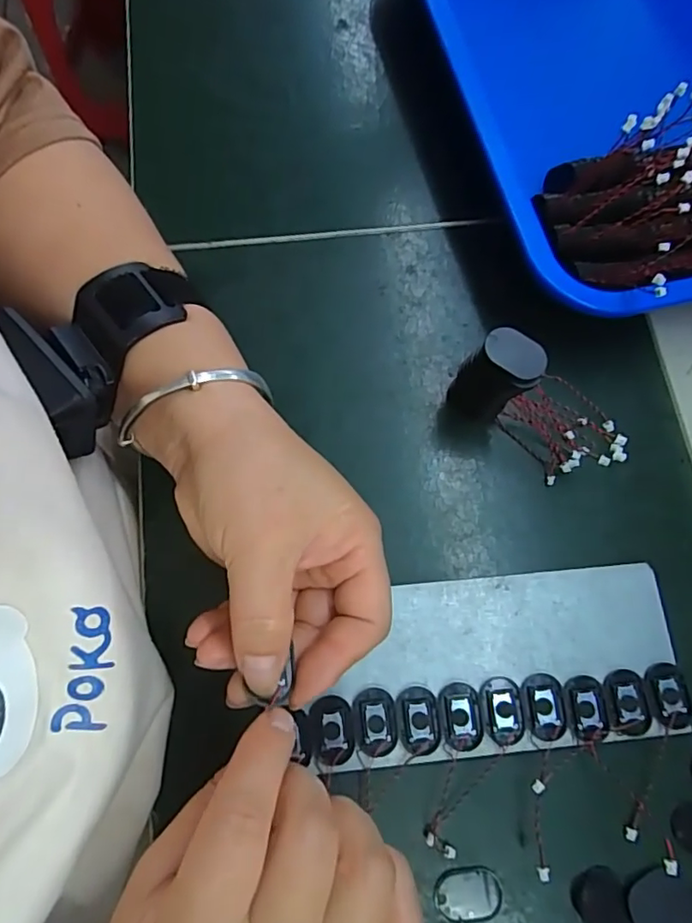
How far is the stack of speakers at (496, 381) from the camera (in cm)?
27.2
